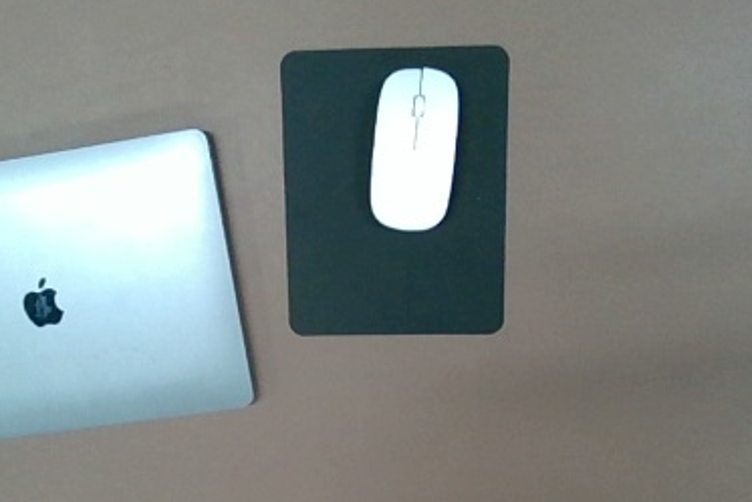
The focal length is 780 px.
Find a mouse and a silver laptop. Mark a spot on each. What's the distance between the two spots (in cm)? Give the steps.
Mouse: pixel (416, 130), depth: about 55.1 cm
Silver laptop: pixel (49, 291), depth: about 60.0 cm
Gap across the image: about 29.9 cm
Depth gap = 60.0 - 55.1 = 4.9 cm
Distance = sqrt(gap across the image^2 + depth gap^2) = sqrt(29.9^2 + 4.9^2) = 30.3 cm
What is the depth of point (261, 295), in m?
0.601
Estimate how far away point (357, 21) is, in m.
0.554
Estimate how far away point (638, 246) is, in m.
0.580
